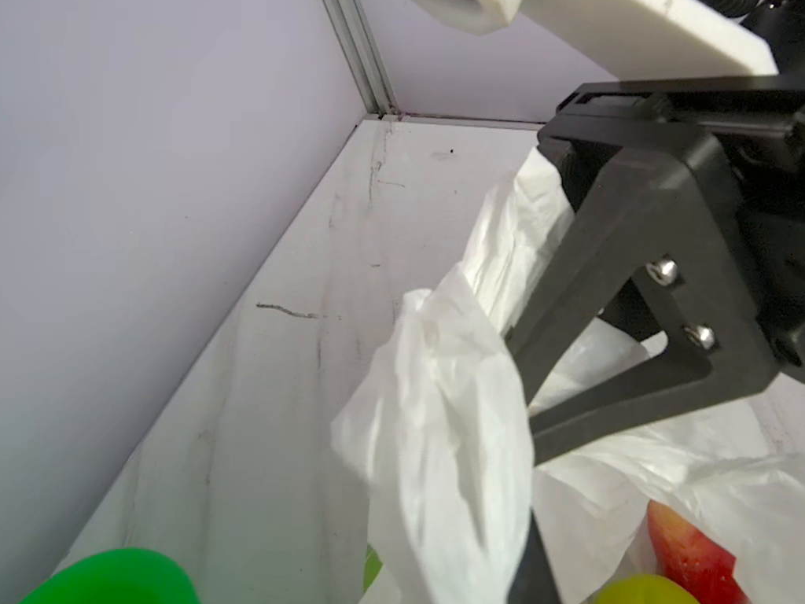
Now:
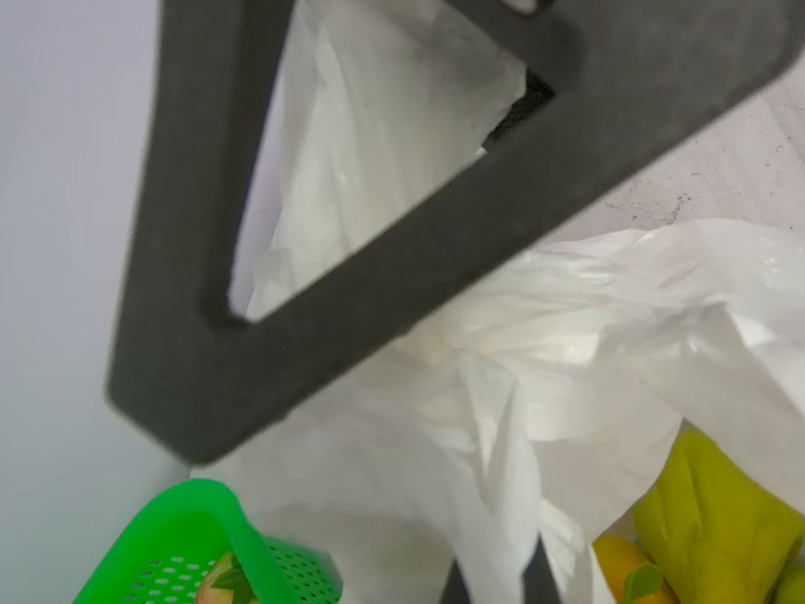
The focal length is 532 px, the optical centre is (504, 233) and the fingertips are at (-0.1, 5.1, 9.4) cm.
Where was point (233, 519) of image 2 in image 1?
[177, 598]
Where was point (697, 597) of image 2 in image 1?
out of view
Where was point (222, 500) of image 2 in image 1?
[166, 577]
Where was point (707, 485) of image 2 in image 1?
out of view
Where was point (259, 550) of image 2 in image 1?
out of view
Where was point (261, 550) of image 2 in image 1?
out of view
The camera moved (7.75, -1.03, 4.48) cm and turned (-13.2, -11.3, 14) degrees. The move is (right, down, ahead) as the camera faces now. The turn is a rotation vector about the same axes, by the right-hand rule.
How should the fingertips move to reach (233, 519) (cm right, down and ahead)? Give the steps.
In image 1: (177, 598)
Lens distortion: small
Corrected for the turn = (177, 598) rotated by (13.2, 11.3, -14) degrees = (399, 464)
Shift in x = 399 - 233 = 166 px
Pixels from centre = 399 - 504 = -105 px
Depth = (focal length · move right - pixels from centre · move ahead) / shift = (532 · 7.75 - (-105) · 4.48) / 166 = (4123 - (-470.4)) / 166 = 4593.4 / 166 = 27.7 cm
Right of the camera ≈ -14.1 cm
Down from the camera ≈ 14.0 cm
From the fingertips = (right, down, depth) - fingertips = (-14.1, 14.0, 27.7) - (-0.1, 5.1, 9.4) = (-14.0, 8.9, 18.3) cm
Between the fingers? no
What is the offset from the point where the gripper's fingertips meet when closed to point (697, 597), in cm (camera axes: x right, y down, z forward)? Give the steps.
In image 1: out of view, so can't triangulate
Depth by eye ≈ 20.5 cm
Right of the camera ≈ 7.5 cm
Down from the camera ≈ 13.2 cm
From the fingertips = (right, down, depth) - fingertips = (7.5, 13.2, 20.5) - (-0.1, 5.1, 9.4) = (7.6, 8.1, 11.1) cm
Between the fingers? no
